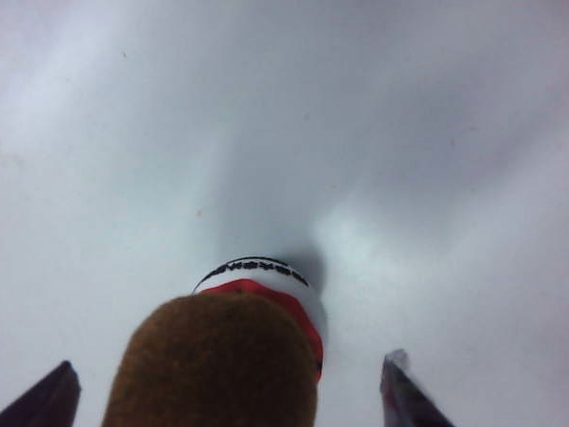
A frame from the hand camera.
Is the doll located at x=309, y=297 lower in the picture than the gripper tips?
No.
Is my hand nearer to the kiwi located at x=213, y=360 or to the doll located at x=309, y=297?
The kiwi — that one's closer.
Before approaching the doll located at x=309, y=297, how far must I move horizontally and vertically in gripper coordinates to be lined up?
It's 0.9 inches to the right and 1.6 inches down in the gripper's frame.
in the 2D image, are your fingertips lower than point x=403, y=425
No.
